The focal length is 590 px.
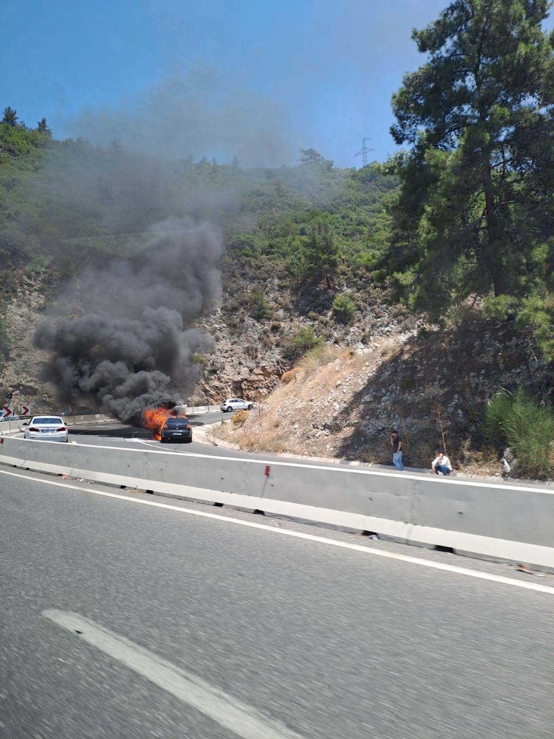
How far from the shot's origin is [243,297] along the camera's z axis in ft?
193

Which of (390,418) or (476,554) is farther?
(390,418)

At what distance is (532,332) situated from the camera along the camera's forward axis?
21156 millimetres

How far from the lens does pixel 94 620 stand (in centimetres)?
426

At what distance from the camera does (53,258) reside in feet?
191

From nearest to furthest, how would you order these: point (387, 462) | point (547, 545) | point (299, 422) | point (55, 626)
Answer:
1. point (55, 626)
2. point (547, 545)
3. point (387, 462)
4. point (299, 422)

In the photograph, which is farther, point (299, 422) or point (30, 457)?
point (299, 422)

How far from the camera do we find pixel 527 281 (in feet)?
61.2

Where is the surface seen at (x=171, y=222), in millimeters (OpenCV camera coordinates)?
(-11012, -15283, 61250)

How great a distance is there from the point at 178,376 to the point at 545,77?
37546mm

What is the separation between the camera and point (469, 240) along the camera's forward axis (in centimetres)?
2162

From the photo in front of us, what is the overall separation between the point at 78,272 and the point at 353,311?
27242mm

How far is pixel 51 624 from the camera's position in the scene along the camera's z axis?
4.20 meters

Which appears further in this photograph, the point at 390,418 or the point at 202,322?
the point at 202,322

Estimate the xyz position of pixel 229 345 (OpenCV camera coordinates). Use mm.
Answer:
(-4533, -2299, 55906)

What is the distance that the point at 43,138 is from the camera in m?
75.3

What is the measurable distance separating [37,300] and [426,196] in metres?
43.6

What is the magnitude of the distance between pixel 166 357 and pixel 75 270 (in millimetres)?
17660

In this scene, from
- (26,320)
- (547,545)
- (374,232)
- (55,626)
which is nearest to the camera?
(55,626)

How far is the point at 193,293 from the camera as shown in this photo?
56.5m

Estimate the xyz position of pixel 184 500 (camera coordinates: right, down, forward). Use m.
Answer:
(-1.59, 2.25, 10.14)

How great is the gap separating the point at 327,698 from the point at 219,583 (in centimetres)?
224

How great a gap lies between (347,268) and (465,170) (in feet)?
125
